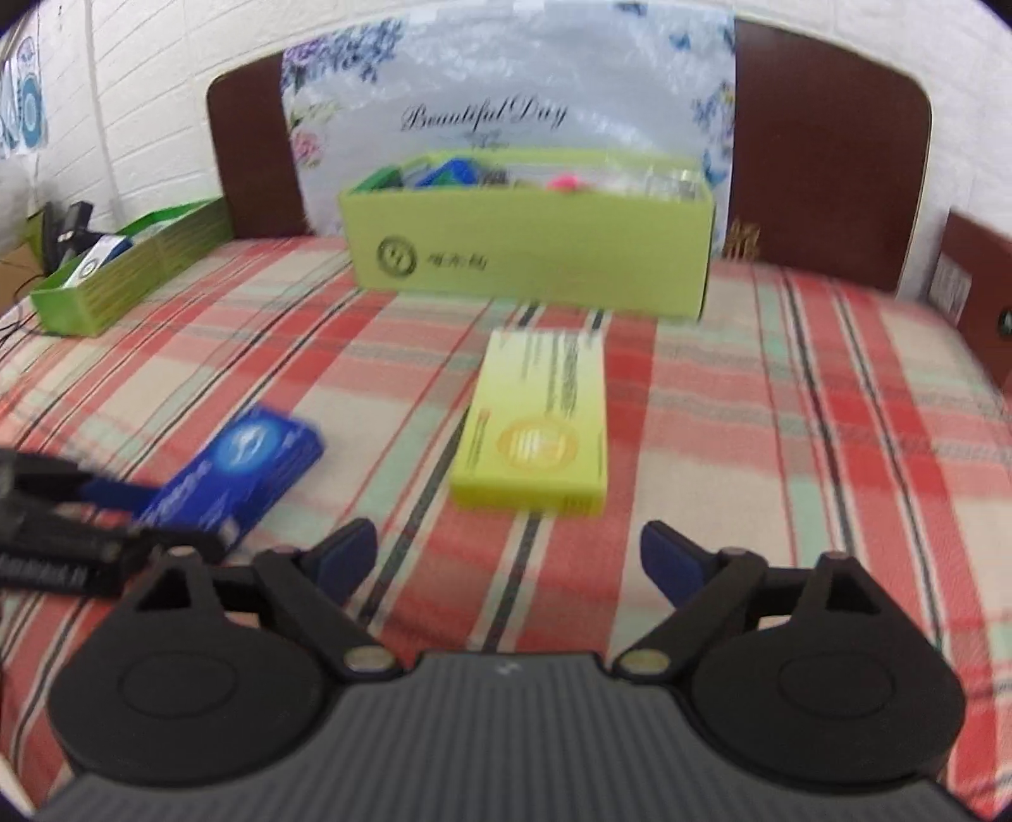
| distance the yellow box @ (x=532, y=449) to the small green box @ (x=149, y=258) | 567 mm |
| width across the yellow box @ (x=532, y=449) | 66 mm |
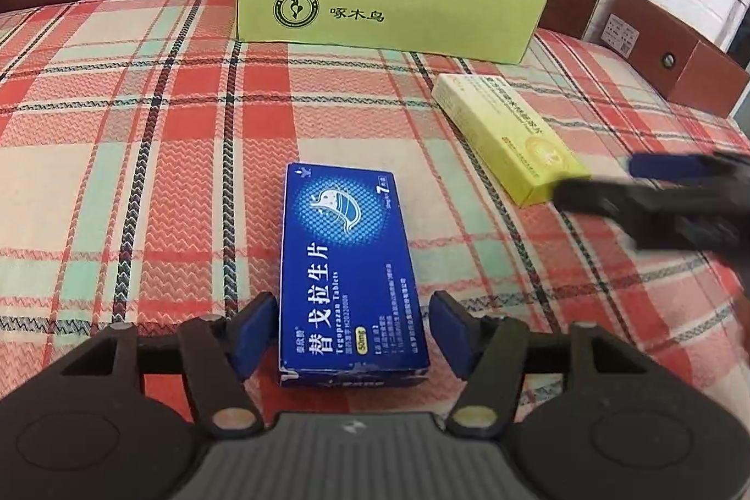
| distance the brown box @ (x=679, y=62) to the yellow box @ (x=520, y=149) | 437 mm |
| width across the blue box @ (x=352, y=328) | 53 mm |
